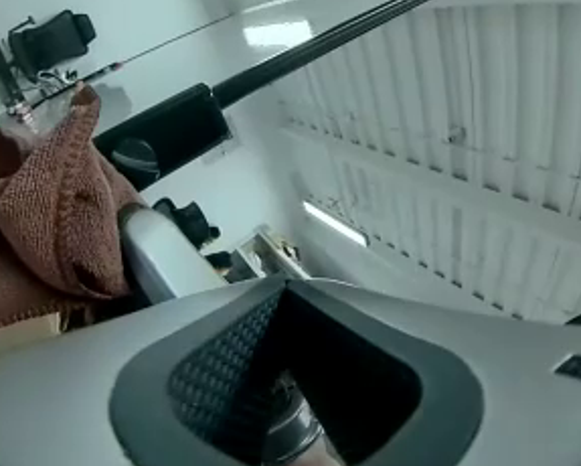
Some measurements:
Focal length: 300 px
Input: Which of these is closer to the viewer: the spot at pixel (547, 165) or the spot at pixel (523, 298)?
a) the spot at pixel (523, 298)
b) the spot at pixel (547, 165)
Output: b
Input: Which of these is closer to the viewer: the spot at pixel (405, 134) or the spot at pixel (456, 96)?
a) the spot at pixel (456, 96)
b) the spot at pixel (405, 134)
Output: a
Input: Which of these is closer to the viewer: the spot at pixel (17, 13) or the spot at pixel (413, 252)?
a) the spot at pixel (413, 252)
b) the spot at pixel (17, 13)
Output: b
Input: what is distance of the spot at pixel (304, 118) to the camera
a) 5.6 ft
b) 11.9 ft
Output: b
